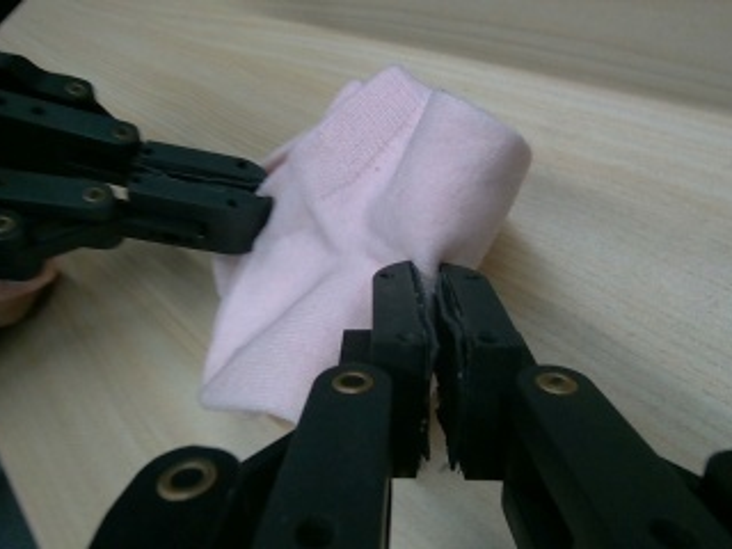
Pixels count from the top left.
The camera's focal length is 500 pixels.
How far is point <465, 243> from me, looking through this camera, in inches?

3.9 in

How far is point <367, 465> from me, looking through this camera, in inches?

2.1 in

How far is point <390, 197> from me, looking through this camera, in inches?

4.0 in

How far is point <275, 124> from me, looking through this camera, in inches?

8.0 in

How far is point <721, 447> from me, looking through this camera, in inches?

3.8 in

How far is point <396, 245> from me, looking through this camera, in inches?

3.9 in

